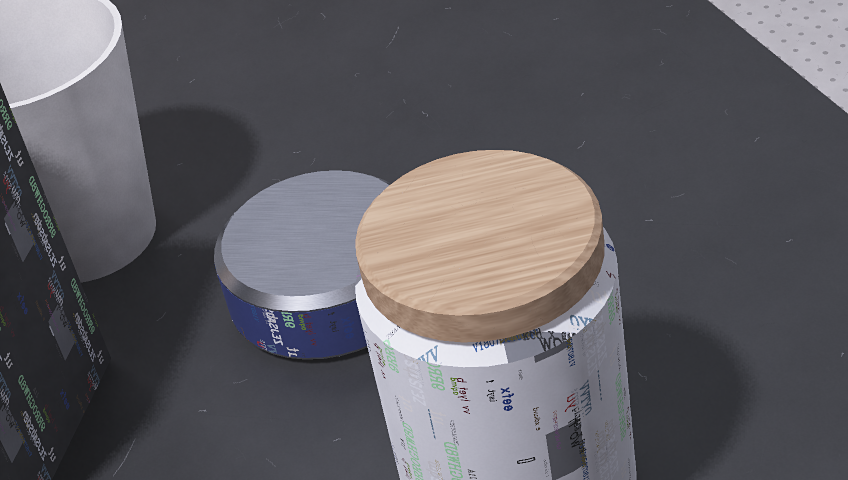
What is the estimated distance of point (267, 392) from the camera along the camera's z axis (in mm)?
611

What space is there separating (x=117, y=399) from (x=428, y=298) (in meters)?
0.219

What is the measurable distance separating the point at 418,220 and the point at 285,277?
0.476 ft

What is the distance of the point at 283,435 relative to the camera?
592mm

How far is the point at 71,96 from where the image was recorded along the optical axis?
0.610m

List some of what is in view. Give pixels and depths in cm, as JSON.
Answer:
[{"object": "jar", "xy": [496, 322], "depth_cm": 44.4}]

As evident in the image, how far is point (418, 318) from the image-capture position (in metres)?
0.450

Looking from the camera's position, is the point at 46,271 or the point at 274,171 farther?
the point at 274,171

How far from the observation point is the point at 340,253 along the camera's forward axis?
61.3cm

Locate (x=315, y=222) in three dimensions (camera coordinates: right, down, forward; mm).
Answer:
(-44, -7, 630)

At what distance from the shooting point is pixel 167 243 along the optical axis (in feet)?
2.265

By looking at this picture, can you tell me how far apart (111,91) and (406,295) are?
0.230 meters

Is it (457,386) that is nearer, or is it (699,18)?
(457,386)

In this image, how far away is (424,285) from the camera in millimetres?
451

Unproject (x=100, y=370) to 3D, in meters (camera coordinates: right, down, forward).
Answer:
(-0.132, 0.053, 0.629)

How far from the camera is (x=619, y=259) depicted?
0.638 m

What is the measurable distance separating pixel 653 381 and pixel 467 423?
13.7 cm

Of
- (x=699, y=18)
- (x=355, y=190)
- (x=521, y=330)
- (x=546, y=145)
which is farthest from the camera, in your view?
(x=699, y=18)
